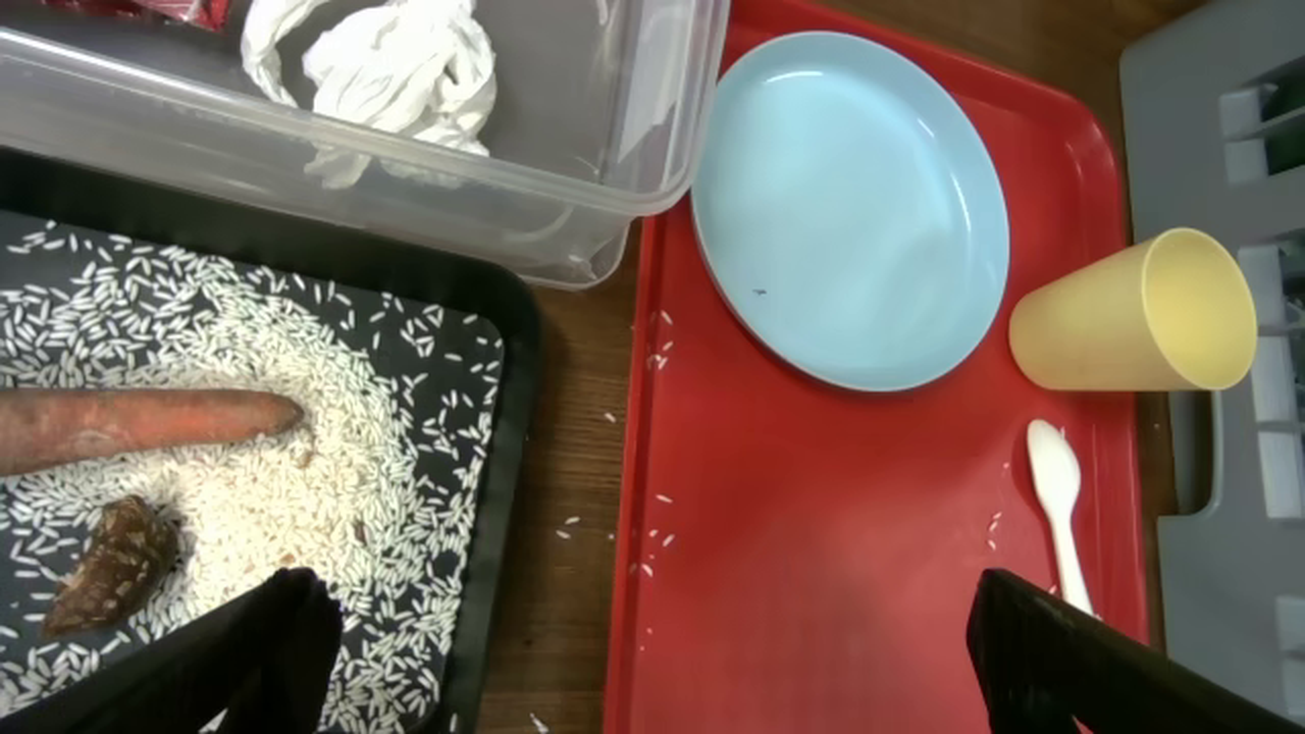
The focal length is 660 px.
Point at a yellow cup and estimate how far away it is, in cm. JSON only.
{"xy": [1138, 325], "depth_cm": 28.5}
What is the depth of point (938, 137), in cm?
36.6
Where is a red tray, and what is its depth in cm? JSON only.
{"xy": [837, 488], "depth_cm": 31.9}
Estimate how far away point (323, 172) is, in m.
0.21
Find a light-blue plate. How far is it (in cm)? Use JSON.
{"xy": [849, 204], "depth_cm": 34.3}
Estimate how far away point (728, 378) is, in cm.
31.0
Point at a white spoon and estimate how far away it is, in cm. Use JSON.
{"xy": [1057, 478], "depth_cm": 35.5}
